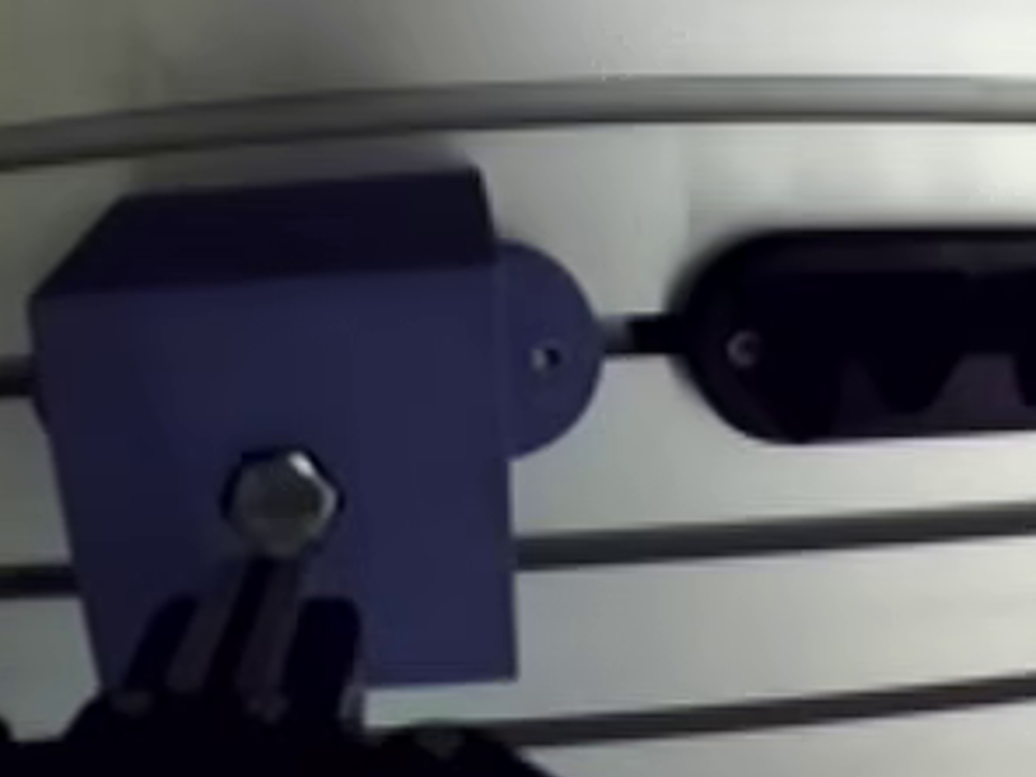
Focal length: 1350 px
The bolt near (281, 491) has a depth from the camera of 21.4 centimeters.
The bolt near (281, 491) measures 1.7 centimeters across.
